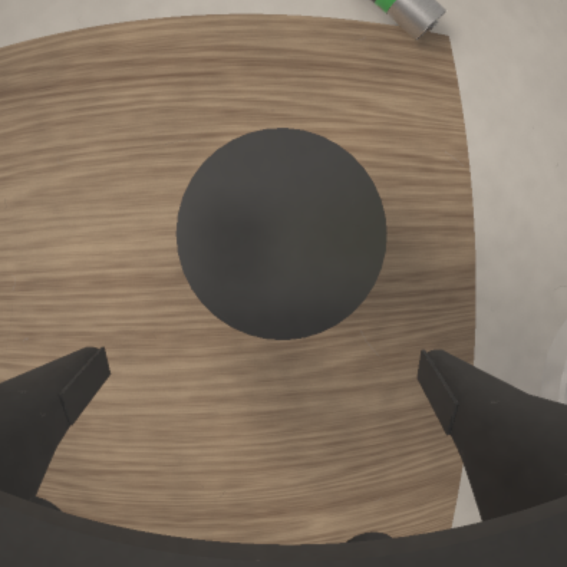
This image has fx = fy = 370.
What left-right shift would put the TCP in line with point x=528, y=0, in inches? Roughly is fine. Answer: right: 7 in
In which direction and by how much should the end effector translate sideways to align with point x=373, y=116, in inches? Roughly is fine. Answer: right: 2 in
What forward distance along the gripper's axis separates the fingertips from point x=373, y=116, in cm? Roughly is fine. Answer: around 10 cm
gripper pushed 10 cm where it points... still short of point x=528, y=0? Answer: yes
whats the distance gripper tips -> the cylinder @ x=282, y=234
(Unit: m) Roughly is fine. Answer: around 0.04 m
